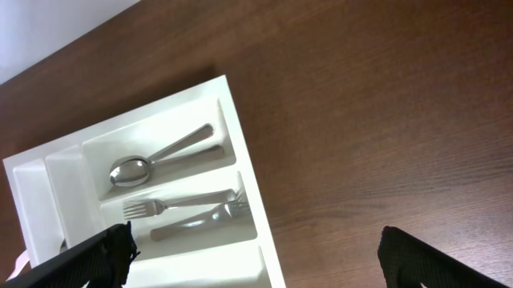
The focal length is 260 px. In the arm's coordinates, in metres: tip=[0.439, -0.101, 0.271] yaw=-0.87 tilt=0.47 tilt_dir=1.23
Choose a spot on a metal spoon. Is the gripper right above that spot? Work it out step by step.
Metal spoon: at (131, 170)
Going straight down, the gripper lands at: (305, 163)
Error right in the image ≈ -0.273 m
Error up in the image ≈ -0.020 m
Image right, in the arm's axes = (cos(yaw), sin(yaw)) = (cos(-0.87), sin(-0.87)) = (0.645, -0.764)
Image up, in the arm's axes = (-sin(yaw), cos(yaw)) = (0.764, 0.645)
Move = error right × image right + error up × image up = -0.273 × (0.645, -0.764) + (-0.020) × (0.764, 0.645) = (-0.191, 0.196) m
Goal = tip + move = (0.439, -0.101) + (-0.191, 0.196) = (0.248, 0.095) m
Distance to move = √((-0.191)² + 0.196²) = 0.274 m
Lined up (within 0.02 m)? 0.274 ≥ 0.02, so no
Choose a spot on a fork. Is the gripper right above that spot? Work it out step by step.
Fork: at (145, 208)
Going straight down, the gripper lands at: (305, 163)
Error right in the image ≈ -0.255 m
Error up in the image ≈ -0.082 m
Image right, in the arm's axes = (cos(yaw), sin(yaw)) = (cos(-0.87), sin(-0.87)) = (0.645, -0.764)
Image up, in the arm's axes = (-sin(yaw), cos(yaw)) = (0.764, 0.645)
Move = error right × image right + error up × image up = -0.255 × (0.645, -0.764) + (-0.082) × (0.764, 0.645) = (-0.227, 0.142) m
Goal = tip + move = (0.439, -0.101) + (-0.227, 0.142) = (0.212, 0.041) m
Distance to move = √((-0.227)² + 0.142²) = 0.268 m
Lined up (within 0.02 m)? 0.268 ≥ 0.02, so no
